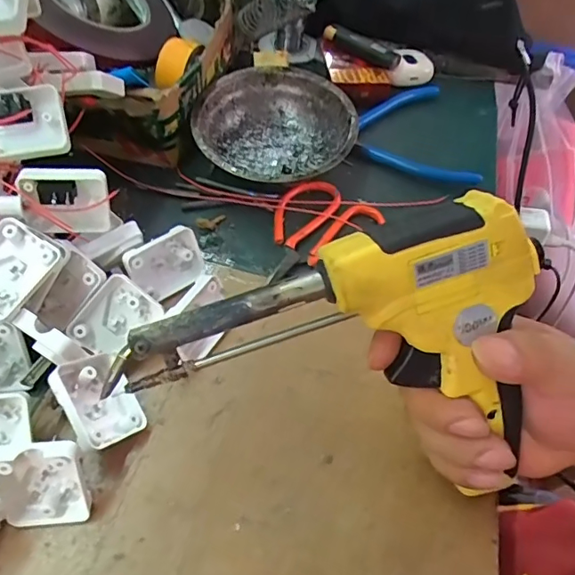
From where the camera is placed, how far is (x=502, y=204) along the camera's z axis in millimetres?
205

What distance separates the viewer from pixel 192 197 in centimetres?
39.3

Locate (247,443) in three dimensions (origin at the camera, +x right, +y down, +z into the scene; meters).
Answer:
(-0.022, 0.088, 0.286)

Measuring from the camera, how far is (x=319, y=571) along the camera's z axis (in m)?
0.248

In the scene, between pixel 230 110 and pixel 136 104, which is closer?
pixel 136 104

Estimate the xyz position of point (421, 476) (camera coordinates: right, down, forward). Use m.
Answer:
(0.073, 0.104, 0.277)

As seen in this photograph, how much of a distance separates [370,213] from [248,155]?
10.9cm

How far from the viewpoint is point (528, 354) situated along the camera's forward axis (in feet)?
0.685

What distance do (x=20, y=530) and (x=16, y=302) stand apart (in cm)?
11.6

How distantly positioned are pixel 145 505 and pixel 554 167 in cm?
52.8

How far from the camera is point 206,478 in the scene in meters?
0.273

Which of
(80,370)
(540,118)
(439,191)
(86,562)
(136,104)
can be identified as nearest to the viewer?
(86,562)

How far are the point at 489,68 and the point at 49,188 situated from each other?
434 mm

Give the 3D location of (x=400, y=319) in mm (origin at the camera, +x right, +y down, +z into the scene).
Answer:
(49, 14, 216)

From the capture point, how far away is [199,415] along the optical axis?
0.962 feet

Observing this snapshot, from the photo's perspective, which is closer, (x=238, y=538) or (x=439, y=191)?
(x=238, y=538)

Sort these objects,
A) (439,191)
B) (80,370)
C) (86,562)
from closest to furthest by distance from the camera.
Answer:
(86,562) < (80,370) < (439,191)

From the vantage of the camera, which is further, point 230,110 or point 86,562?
point 230,110

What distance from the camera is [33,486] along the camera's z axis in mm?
251

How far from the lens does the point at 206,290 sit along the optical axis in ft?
1.010

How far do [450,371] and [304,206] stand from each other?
7.70 inches

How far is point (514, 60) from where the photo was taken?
496 mm

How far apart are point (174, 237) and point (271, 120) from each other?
0.558 feet
